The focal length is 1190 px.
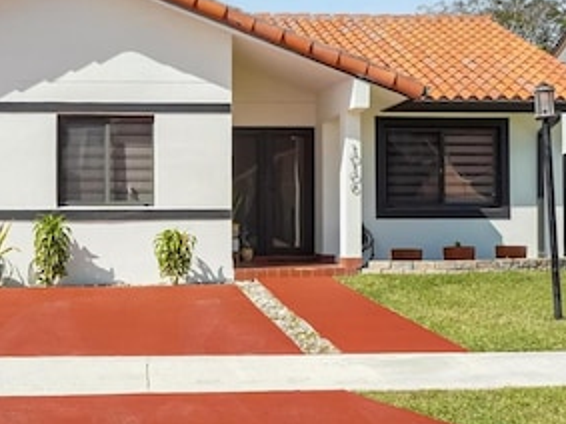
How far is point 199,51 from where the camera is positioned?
17682 millimetres

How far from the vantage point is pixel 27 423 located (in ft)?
29.2

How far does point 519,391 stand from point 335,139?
31.8ft

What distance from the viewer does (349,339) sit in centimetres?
1280

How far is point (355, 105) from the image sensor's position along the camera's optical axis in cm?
1757

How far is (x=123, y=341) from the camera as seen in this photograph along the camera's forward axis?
12661mm

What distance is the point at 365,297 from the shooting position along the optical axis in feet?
52.7

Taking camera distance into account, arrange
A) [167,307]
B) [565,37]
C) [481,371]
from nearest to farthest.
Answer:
[481,371], [167,307], [565,37]

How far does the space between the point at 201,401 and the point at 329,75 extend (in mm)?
9352

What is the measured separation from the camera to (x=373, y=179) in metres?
20.0

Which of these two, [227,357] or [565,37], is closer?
[227,357]

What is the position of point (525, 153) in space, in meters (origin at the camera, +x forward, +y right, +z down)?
(20.47, 4.11, -1.01)

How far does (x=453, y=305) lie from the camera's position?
49.8ft

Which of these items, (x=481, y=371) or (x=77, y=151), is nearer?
(x=481, y=371)

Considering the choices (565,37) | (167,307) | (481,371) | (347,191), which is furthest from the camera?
(565,37)

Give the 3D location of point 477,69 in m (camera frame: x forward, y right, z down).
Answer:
(20.76, 3.36, -2.48)

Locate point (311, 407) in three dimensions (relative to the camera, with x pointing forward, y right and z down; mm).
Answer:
(9552, 220, 1544)

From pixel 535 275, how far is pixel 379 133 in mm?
3564

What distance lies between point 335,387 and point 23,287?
813 cm

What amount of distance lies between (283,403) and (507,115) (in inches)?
459

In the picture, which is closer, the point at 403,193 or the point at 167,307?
the point at 167,307

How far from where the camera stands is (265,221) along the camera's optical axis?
20243 millimetres

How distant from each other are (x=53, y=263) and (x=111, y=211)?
1174 mm
